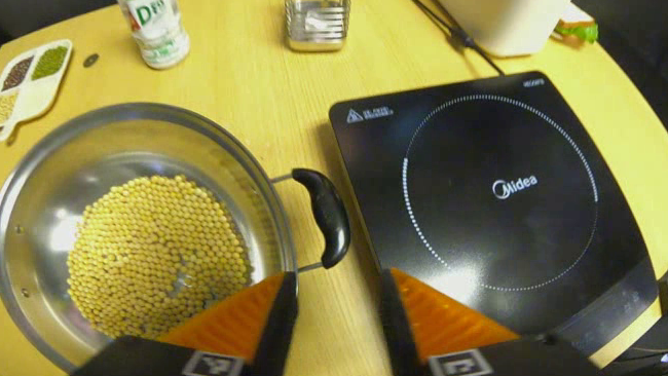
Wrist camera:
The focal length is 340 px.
How far back from the lens is the surface at (227, 355)?

Maybe 8.3cm.

Say the depth of the surface at (522, 288).

I'd say 21.5cm.

Along the viewing direction, how far away is the surface at (100, 306)?

Somewhere near 22.5cm.

